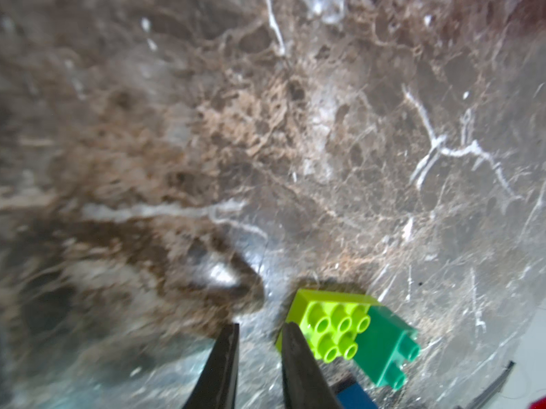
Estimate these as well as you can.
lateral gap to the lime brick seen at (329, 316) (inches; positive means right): +1.4
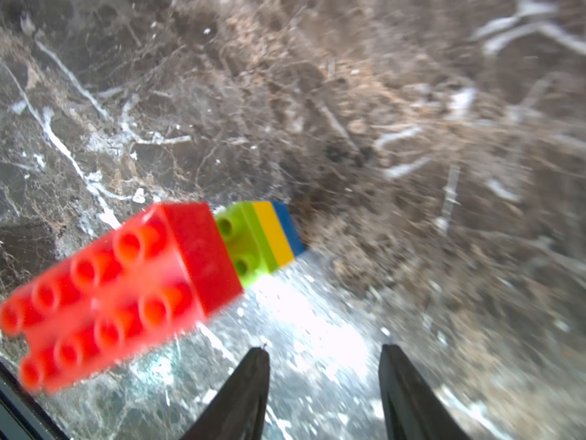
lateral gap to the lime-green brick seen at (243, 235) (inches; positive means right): -1.3
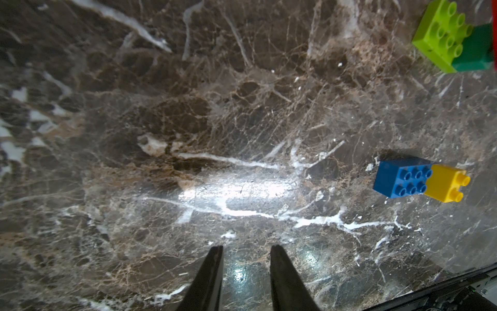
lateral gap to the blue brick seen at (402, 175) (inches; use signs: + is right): +6.0
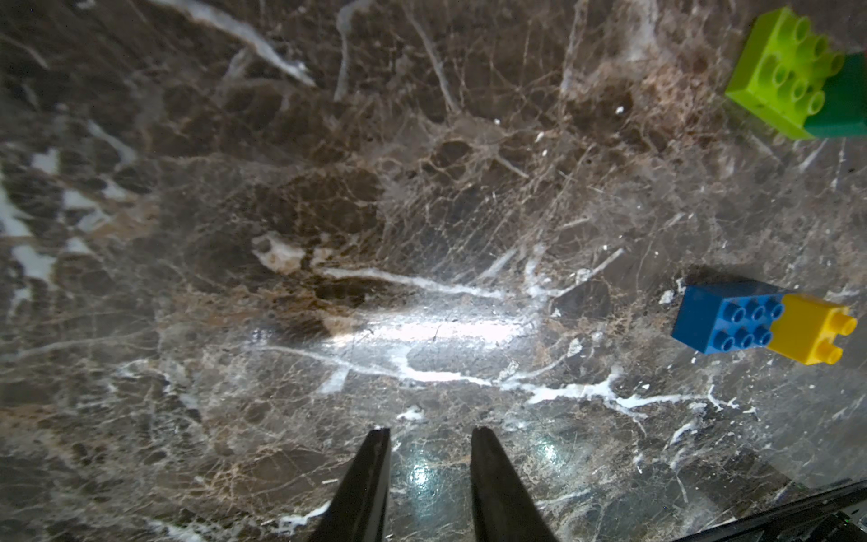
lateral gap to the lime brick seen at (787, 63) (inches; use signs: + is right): +6.4
